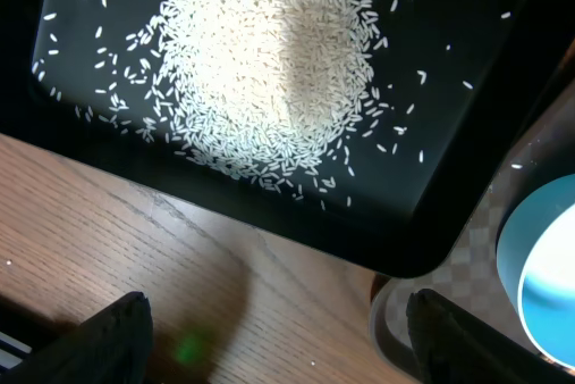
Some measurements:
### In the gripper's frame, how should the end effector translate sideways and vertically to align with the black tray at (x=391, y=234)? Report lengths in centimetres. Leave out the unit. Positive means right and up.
+7.4, -6.3

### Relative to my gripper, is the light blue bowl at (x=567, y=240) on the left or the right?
right

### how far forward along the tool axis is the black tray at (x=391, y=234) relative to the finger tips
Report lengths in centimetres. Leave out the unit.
12.6

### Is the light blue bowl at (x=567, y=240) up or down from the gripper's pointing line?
down

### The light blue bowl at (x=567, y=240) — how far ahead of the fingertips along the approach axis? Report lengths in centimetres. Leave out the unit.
12.3

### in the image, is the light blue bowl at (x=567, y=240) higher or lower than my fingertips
higher

